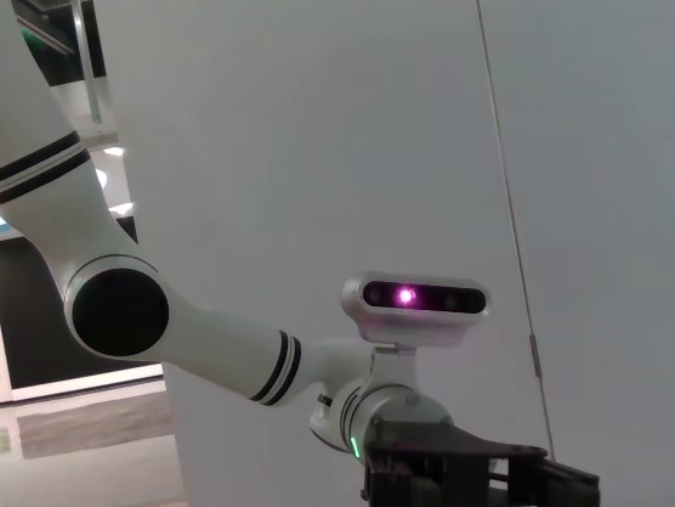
1. camera to the point at (262,51) distance pls
30.9 inches
2. Find the depth of the point at (664,242).
29.5 inches
3. how far the point at (262,51) from the point at (333,490)
18.5 inches
4. Determine whether the point at (333,490) or the point at (408,300) is closer to the camera.
the point at (408,300)
5. Can you tell how far the point at (254,304) is from the camera?
30.9 inches
